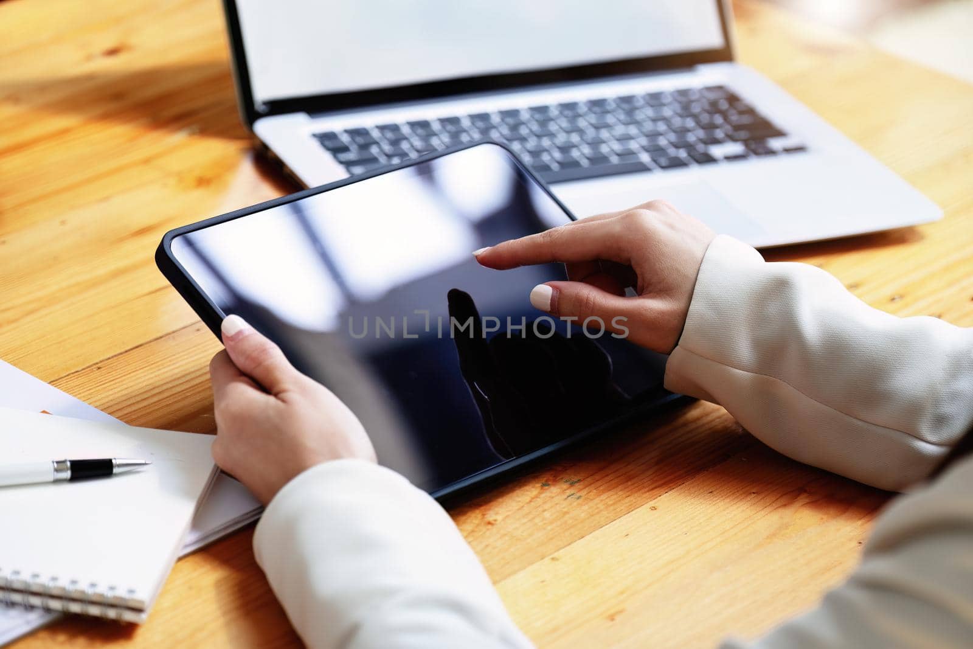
1. Find out if the tablet is farther than 1 meter from the camera
no
2. What depth does the camera see the laptop keyboard at? Tell me briefly.
Somewhere near 0.765 meters.
3. What's the camera's distance to the point at [806, 236]? Tell me briefly.
Close to 0.711 meters.
